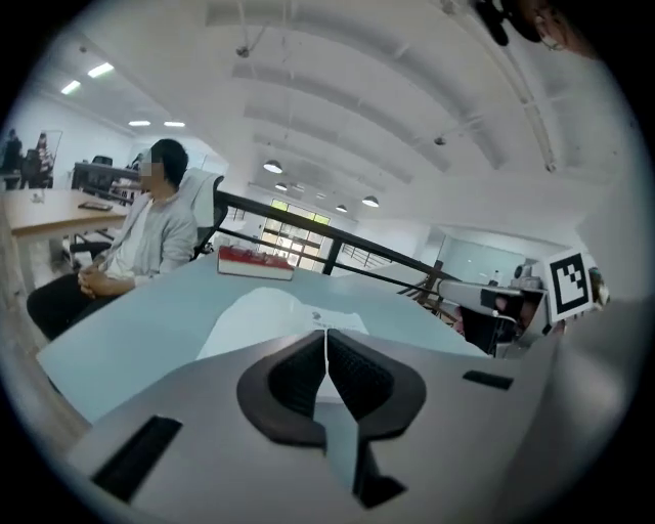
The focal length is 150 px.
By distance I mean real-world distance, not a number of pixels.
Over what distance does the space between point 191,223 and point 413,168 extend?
5331mm

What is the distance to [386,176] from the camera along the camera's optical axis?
15.633 ft

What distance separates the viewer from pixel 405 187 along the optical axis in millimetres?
4945

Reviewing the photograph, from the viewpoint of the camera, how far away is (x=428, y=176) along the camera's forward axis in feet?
12.98

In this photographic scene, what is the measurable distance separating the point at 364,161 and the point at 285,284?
513.3 centimetres

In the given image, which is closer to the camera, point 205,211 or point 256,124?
point 205,211

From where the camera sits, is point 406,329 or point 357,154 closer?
point 406,329

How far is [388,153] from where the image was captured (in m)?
3.70

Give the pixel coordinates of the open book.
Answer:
(266,312)

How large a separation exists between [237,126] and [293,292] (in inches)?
203.35

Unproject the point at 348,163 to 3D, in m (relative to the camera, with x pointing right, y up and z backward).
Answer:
(0.758, 3.245, -4.708)

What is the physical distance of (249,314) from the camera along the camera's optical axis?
0.30 metres

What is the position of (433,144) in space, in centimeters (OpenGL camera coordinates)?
(252.0, 268.5, -268.9)

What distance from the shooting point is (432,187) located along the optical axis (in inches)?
157.35

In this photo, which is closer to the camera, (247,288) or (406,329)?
(247,288)

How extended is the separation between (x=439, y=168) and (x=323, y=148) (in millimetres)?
3469

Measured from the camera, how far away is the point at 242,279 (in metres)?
0.45

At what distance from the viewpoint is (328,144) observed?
13.196ft
